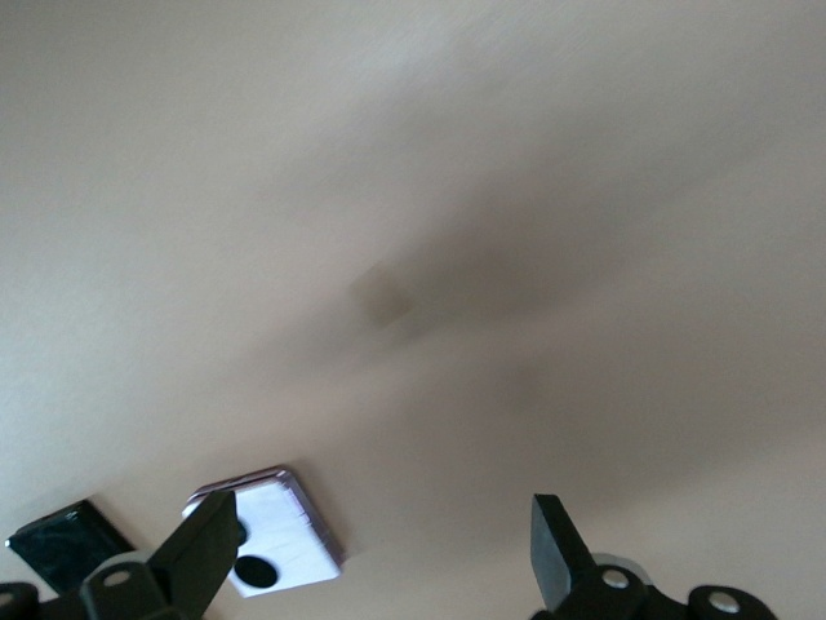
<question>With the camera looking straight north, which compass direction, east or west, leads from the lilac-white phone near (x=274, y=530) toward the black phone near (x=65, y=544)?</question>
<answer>west</answer>
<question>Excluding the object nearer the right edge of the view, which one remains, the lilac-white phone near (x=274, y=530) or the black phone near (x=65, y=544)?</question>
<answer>the black phone</answer>
